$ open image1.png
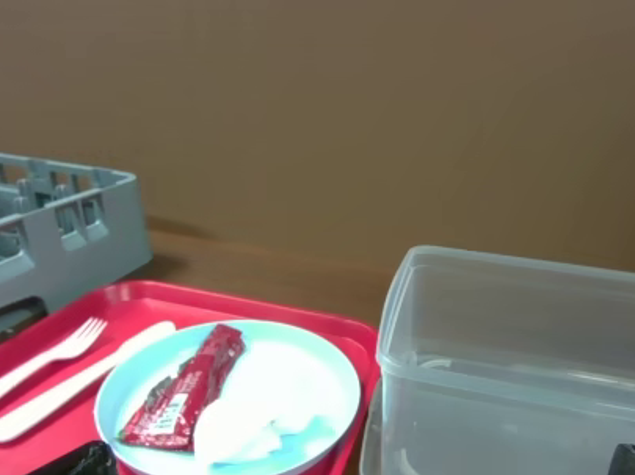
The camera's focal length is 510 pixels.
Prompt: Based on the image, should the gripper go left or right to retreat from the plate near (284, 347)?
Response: Right.

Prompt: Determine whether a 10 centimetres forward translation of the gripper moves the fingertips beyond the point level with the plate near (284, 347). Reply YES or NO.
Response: NO.

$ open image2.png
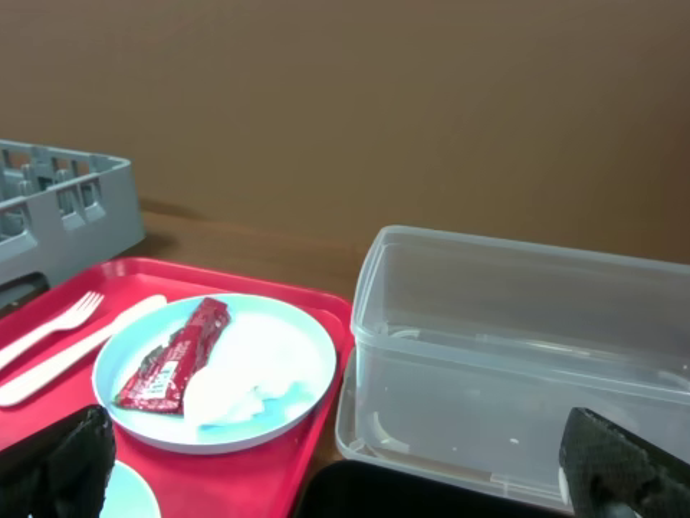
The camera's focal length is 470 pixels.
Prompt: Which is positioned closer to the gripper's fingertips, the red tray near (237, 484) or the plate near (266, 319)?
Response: The red tray.

